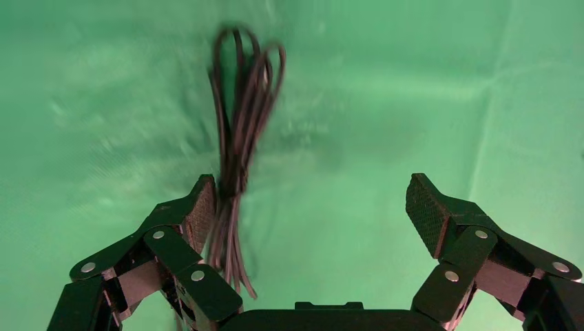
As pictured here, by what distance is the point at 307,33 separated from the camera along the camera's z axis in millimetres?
156

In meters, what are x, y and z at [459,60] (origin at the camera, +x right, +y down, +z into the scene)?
(0.099, -0.065, 0.179)

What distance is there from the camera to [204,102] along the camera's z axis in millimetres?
155

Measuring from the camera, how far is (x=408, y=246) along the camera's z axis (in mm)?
205

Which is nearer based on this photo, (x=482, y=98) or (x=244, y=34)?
(x=244, y=34)

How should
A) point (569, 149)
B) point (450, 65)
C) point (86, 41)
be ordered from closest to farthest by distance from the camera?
1. point (86, 41)
2. point (450, 65)
3. point (569, 149)

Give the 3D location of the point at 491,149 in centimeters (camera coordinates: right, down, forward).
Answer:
(13.3, -1.3, 20.0)

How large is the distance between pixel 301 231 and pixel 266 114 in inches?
2.94

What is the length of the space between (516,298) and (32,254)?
0.217 m

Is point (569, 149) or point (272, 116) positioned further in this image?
point (569, 149)

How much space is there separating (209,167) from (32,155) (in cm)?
8.4

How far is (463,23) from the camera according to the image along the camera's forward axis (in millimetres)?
174

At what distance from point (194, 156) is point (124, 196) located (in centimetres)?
4.2

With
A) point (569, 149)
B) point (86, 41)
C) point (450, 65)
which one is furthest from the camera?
point (569, 149)

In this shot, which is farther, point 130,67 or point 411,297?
point 411,297

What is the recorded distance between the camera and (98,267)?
87 millimetres

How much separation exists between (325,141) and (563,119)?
6.77 inches

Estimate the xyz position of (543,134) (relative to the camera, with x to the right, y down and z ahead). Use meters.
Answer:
(0.173, -0.024, 0.205)

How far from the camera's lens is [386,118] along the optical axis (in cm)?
17.9

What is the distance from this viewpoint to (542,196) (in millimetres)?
220

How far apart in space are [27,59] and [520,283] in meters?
0.212

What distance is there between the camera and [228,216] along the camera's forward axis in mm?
167

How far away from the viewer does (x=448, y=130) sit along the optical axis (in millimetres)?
190
